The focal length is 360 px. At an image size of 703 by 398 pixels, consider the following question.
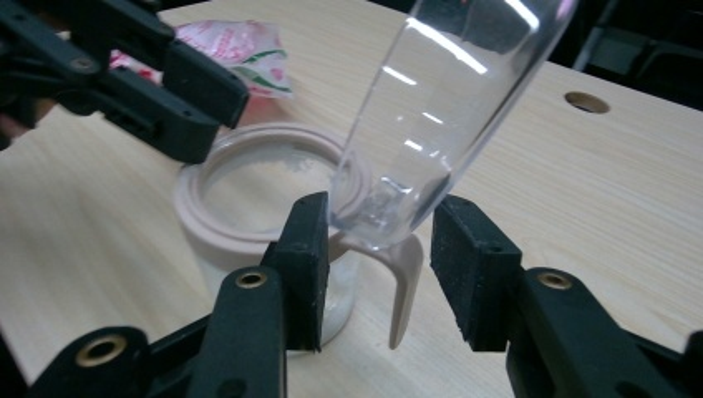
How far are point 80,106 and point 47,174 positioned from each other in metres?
0.20

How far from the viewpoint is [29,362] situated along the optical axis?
17.8cm

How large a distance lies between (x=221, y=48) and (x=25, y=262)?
0.757ft

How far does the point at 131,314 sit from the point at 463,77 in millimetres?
213

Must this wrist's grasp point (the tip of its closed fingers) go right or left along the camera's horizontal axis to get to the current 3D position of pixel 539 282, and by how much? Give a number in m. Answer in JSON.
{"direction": "right", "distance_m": 0.026}

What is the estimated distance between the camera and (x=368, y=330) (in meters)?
0.20

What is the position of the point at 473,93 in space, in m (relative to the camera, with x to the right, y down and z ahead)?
(0.021, -0.018, 0.063)

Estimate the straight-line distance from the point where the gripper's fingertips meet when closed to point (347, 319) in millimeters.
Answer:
109

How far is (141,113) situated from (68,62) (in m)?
0.03

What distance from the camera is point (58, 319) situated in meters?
0.19

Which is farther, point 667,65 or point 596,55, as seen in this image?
point 596,55

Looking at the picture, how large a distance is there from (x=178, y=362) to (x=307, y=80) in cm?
37.8

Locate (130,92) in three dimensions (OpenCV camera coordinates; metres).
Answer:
(-0.078, -0.038, 0.126)

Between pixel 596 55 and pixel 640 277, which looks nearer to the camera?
pixel 640 277

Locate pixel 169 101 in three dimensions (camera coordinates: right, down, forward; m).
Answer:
(-0.065, -0.035, 0.130)

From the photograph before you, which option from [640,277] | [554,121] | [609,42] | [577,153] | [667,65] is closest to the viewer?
[640,277]

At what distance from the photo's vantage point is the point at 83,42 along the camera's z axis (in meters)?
0.17

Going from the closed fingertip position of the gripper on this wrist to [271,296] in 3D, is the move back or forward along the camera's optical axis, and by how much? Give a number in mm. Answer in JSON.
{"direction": "back", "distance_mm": 50}

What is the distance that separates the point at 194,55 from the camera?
0.531 feet

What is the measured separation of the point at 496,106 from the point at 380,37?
0.50 metres

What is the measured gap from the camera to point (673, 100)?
0.89 m

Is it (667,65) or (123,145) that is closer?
(123,145)

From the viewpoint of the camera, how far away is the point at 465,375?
18.7cm

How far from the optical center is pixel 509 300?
0.07 meters

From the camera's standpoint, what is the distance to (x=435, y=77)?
65mm

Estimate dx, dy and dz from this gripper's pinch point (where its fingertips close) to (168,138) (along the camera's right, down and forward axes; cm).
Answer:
(-7.7, -2.9, 2.1)

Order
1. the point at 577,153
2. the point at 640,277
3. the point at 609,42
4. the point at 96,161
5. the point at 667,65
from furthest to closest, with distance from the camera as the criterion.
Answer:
1. the point at 609,42
2. the point at 667,65
3. the point at 577,153
4. the point at 96,161
5. the point at 640,277
